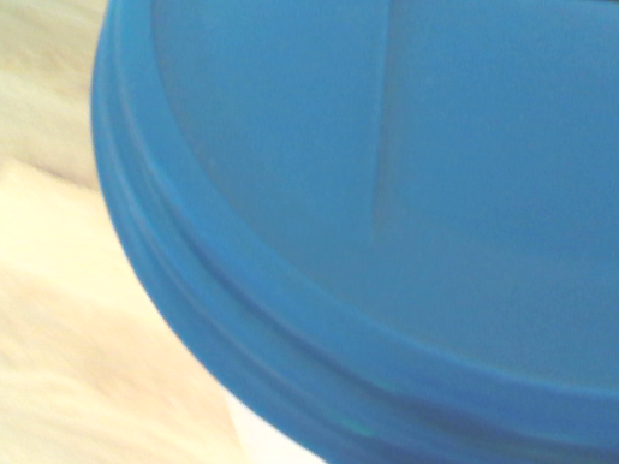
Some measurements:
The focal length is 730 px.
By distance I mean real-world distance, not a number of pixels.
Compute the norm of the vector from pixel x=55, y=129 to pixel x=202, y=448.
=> 205 millimeters.
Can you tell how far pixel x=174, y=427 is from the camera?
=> 377 millimeters.
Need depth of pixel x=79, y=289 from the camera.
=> 398 millimeters.
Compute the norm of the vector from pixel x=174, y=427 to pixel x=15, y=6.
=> 284 millimeters.
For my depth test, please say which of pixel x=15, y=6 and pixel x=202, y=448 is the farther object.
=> Pixel x=15, y=6.
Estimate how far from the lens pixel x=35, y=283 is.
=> 398 millimeters.
